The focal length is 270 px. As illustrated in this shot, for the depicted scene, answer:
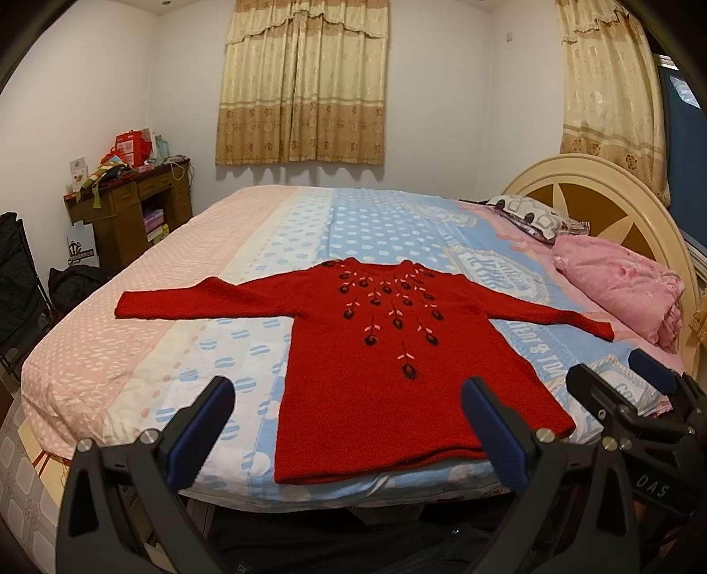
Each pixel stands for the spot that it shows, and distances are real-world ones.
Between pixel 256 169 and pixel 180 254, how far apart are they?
209.2 centimetres

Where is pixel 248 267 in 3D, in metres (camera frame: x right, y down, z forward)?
(-0.232, -0.074, 0.610)

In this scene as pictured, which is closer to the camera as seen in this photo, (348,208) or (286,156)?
(348,208)

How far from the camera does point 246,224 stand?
2.863 feet

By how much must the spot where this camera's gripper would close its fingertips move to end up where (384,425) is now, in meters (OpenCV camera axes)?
(0.043, 0.107, 0.144)

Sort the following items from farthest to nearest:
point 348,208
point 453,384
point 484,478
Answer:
point 348,208 → point 453,384 → point 484,478

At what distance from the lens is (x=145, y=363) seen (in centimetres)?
32.5

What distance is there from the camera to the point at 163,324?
40.4 centimetres

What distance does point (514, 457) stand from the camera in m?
0.06

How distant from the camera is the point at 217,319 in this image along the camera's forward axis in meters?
0.43

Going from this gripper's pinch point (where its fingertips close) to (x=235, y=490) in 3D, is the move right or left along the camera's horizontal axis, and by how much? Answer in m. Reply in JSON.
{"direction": "left", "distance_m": 0.107}

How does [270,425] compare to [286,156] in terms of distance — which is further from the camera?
[286,156]

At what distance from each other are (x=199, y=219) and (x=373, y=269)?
76.6 centimetres

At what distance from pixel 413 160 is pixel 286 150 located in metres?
1.20

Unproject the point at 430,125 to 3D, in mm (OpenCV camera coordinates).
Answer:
(781, -1609, 2051)

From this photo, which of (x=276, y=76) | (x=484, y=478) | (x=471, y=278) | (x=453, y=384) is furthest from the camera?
(x=276, y=76)

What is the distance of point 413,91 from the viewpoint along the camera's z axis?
1.89 m

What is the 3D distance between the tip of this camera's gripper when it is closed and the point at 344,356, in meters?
0.24

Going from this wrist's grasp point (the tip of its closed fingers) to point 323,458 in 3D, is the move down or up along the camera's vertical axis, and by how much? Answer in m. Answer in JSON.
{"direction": "down", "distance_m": 0.121}

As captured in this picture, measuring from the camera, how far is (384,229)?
0.88 metres

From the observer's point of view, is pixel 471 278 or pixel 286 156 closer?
pixel 471 278

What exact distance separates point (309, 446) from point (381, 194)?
1.35m

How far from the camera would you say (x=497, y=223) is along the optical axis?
1.12 meters

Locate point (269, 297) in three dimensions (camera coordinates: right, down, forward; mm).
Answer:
(-139, -1, 477)

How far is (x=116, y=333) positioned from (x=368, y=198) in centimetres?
117.7

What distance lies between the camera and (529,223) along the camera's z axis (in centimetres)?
101.8

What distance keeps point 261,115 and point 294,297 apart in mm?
2426
